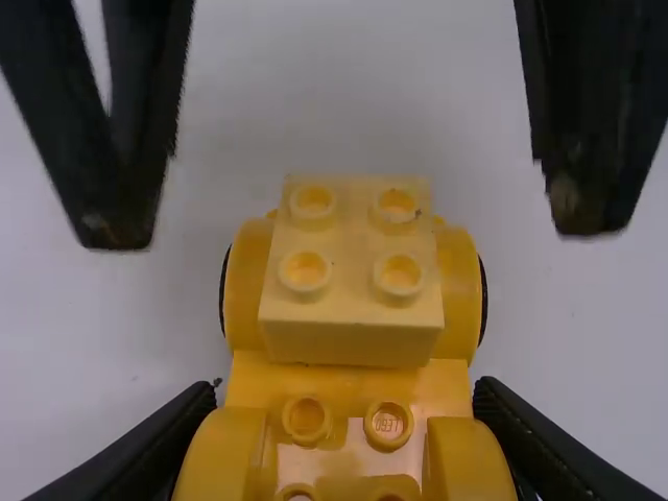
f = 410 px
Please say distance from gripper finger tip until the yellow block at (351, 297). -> 1.3in.
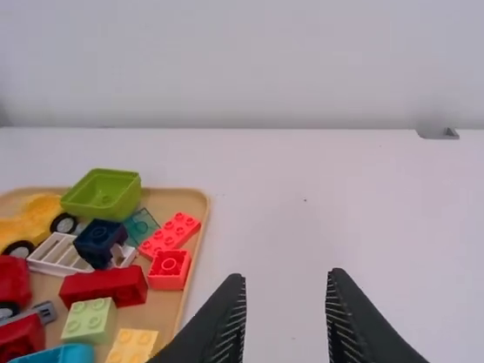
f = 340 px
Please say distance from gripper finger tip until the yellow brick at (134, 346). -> 9.0in.
